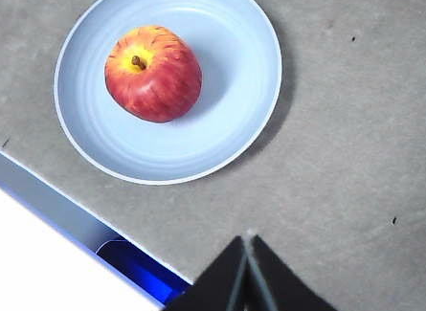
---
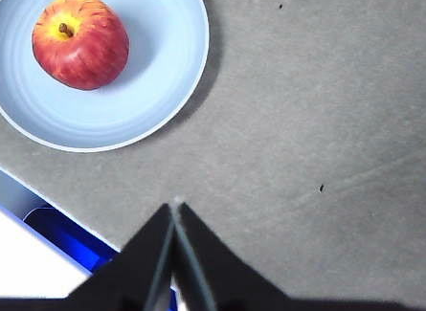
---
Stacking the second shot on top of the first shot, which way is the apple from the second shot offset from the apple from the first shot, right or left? Left
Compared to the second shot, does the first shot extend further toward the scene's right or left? Left
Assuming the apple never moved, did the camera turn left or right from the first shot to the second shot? Right
